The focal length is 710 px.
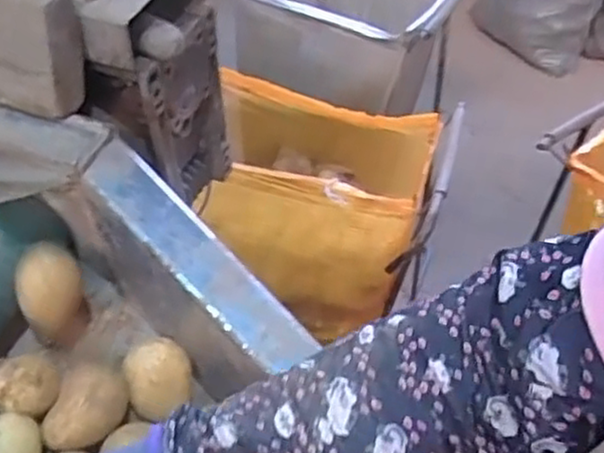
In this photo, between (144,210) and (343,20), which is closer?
(144,210)

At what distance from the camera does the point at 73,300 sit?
46.3 cm

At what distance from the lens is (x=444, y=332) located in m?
0.316

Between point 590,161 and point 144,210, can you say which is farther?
point 590,161

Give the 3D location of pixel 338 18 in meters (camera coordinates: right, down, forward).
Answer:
(0.052, -0.302, 1.044)

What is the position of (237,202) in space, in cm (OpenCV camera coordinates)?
(-9.2, -3.4, 100.4)

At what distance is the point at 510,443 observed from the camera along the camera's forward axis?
0.306 m

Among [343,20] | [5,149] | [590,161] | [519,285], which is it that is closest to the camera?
[519,285]

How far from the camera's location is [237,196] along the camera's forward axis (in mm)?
1002

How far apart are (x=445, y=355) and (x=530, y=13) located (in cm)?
192.4

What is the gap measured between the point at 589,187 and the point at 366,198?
248 mm

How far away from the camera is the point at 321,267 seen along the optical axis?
102.9 centimetres

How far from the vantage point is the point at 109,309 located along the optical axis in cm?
53.5

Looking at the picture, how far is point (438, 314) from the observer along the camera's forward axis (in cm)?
32.3

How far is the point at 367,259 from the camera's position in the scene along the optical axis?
101.3cm

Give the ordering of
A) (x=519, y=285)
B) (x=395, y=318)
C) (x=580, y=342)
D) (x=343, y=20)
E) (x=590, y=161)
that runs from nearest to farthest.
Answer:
(x=580, y=342), (x=519, y=285), (x=395, y=318), (x=590, y=161), (x=343, y=20)

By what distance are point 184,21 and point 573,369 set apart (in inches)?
15.23

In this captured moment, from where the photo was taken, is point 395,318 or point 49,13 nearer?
point 395,318

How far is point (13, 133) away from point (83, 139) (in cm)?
5.7

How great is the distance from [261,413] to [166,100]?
0.278m

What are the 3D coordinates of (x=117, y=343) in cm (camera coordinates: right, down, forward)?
(-13.9, 8.8, 52.3)

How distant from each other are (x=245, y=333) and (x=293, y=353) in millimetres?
32

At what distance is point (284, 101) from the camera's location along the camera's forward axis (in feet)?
3.294
